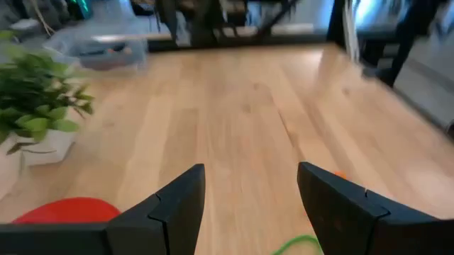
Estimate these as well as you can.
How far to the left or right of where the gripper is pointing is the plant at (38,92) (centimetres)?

left: 23.5

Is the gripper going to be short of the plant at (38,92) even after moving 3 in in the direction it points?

Yes.

